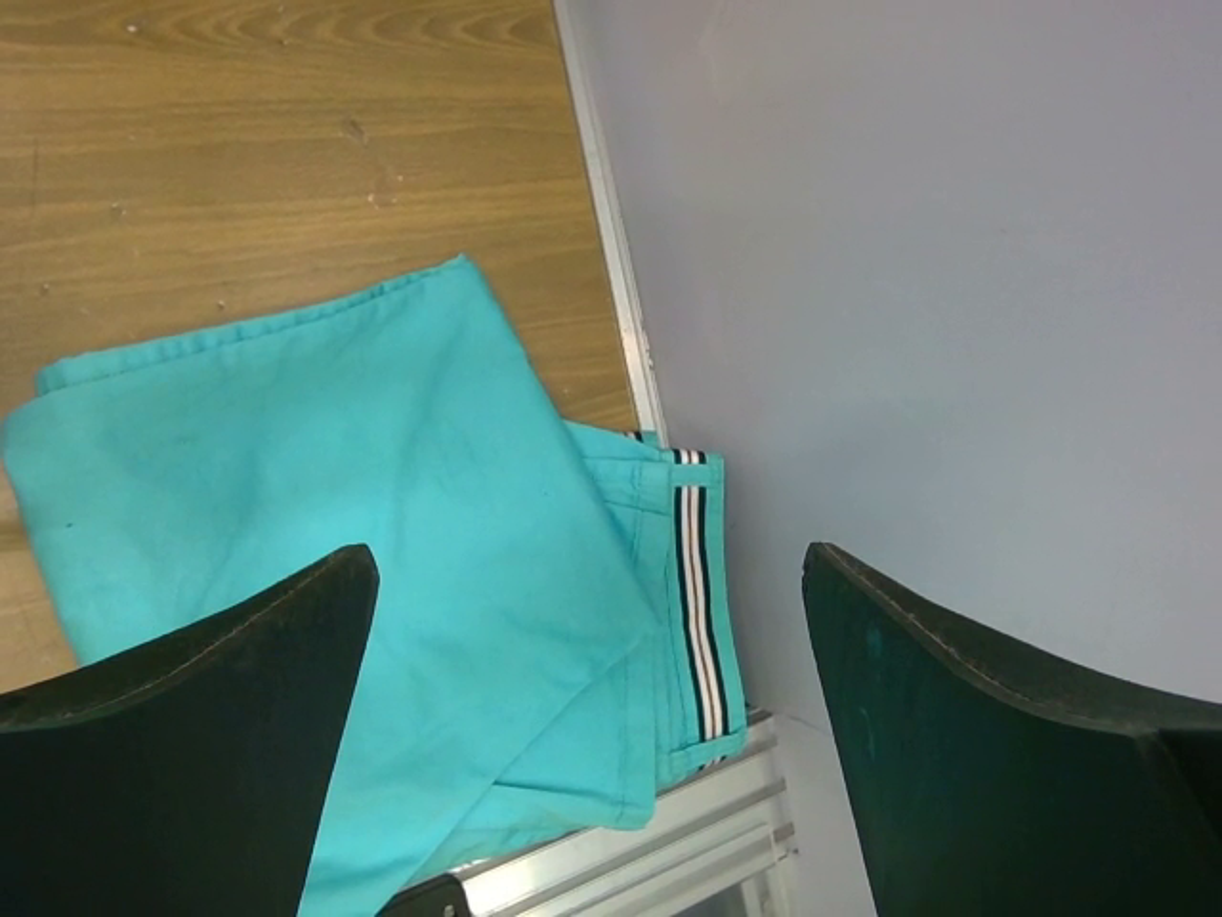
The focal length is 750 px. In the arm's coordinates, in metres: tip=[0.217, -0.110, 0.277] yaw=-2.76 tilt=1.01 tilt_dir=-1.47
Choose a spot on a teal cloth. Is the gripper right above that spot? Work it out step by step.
Teal cloth: at (193, 467)
Where the gripper would land: (411, 540)
Offset right in the image ≈ -0.095 m
Offset up in the image ≈ 0.033 m
Image right, in the arm's axes = (cos(yaw), sin(yaw)) = (cos(-2.76), sin(-2.76)) = (-0.928, -0.372)
Image up, in the arm's axes = (-sin(yaw), cos(yaw)) = (0.372, -0.928)
Move = offset right × image right + offset up × image up = -0.095 × (-0.928, -0.372) + 0.033 × (0.372, -0.928) = (0.100, 0.005) m
Goal = tip + move = (0.217, -0.110) + (0.100, 0.005) = (0.317, -0.105) m
Length of the move = √(0.100² + 0.005²) = 0.100 m
Lined up (within 0.02 m)? 0.100 ≥ 0.02, so no
